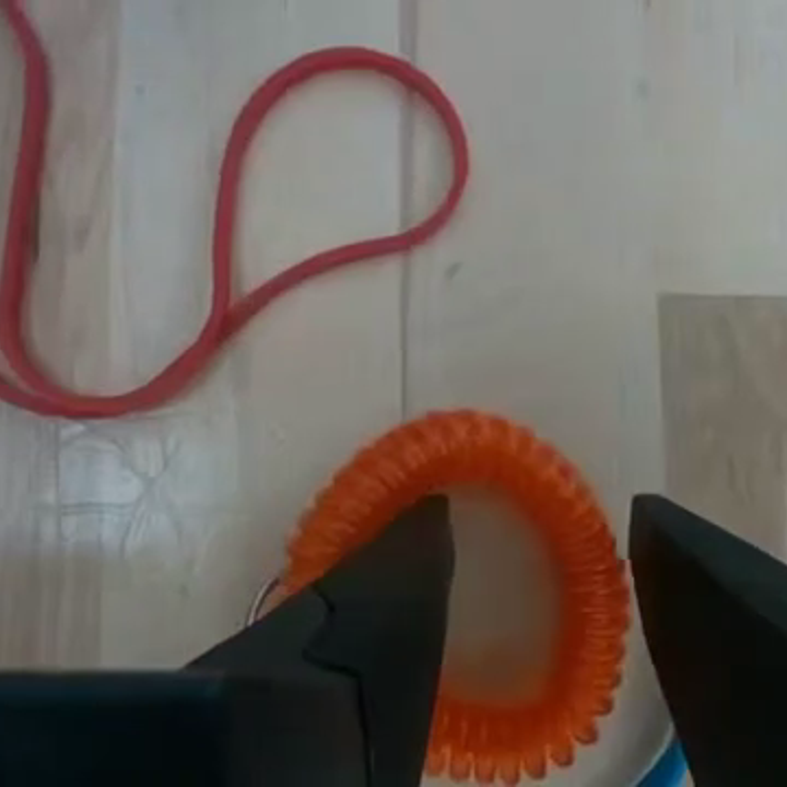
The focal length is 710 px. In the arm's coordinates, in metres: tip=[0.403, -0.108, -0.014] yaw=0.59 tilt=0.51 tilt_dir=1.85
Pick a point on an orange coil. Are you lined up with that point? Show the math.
Orange coil: pixel (460, 449)
Spot straight below the gripper: (546, 523)
Error right in the picture ≈ -0.015 m
Error up in the picture ≈ 0.010 m
Picture right, in the arm's axes = (cos(yaw), sin(yaw)) = (cos(0.59), sin(0.59)) = (0.831, 0.556)
Picture up, in the arm's axes = (-sin(yaw), cos(yaw)) = (-0.556, 0.831)
Move = error right × picture right + error up × picture up = -0.015 × (0.831, 0.556) + 0.010 × (-0.556, 0.831) = (-0.018, 0.000) m
Target = tip + move = (0.403, -0.108) + (-0.018, 0.000) = (0.385, -0.108) m
Distance to move = √((-0.018)² + 0.000²) = 0.018 m
Lined up (within 0.02 m)? 0.018 < 0.02, so yes
